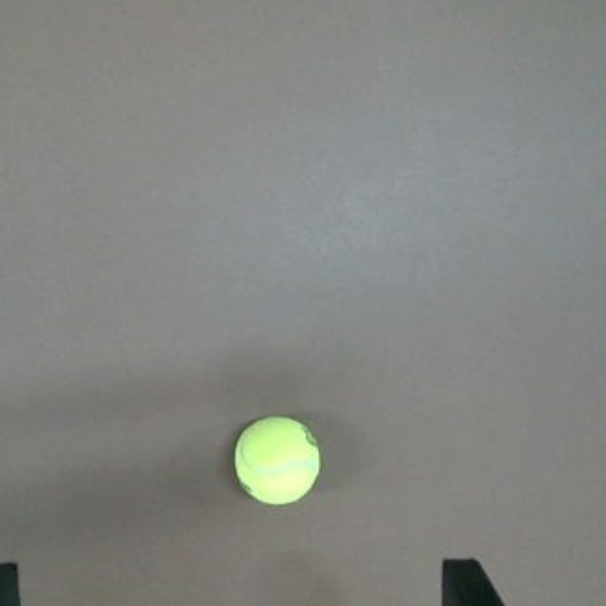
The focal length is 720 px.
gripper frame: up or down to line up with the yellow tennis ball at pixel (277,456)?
Move down.
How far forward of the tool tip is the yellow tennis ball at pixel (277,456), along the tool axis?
369 millimetres.
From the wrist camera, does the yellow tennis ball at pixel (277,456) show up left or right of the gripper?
Easy: right.
